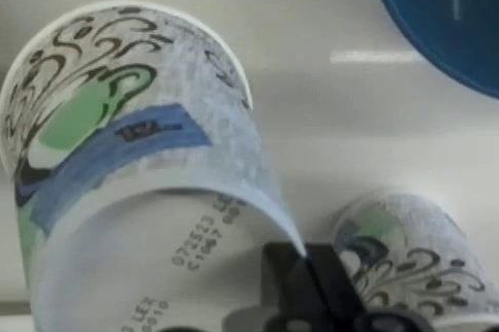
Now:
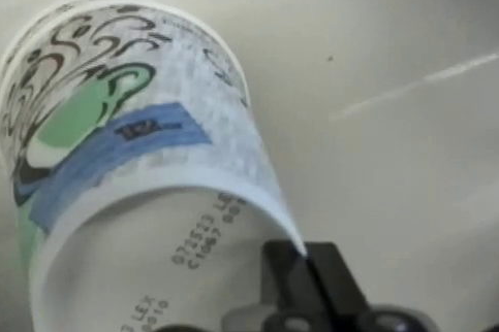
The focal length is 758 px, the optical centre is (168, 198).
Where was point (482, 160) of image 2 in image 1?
[304, 112]
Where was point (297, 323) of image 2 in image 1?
on the gripper
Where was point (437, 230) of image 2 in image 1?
hidden
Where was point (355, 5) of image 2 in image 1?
out of view
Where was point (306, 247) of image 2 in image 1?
on the gripper
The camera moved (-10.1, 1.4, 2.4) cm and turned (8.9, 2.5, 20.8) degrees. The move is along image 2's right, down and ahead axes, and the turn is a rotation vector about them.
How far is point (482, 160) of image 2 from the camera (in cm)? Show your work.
In image 1: (304, 112)
Lens distortion: small
With the camera's turn undone = (304, 112) rotated by (-8.9, -2.5, -20.8) degrees = (252, 192)
Disparity in x = 252 - 482 = -230 px
Pixels from centre = 252 - 168 = 84 px
Depth = (focal length * move right - pixels from centre * move ahead) / disparity = (758 * (-10.1) - 84 * 2.4) / (-230) = (-7655.8 - 201.6) / (-230) = -7857.4 / (-230) = 34.2 cm
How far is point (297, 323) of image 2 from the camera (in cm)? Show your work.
In image 1: it moves with the camera, so can't triangulate
Estimated depth ≈ 12.8 cm
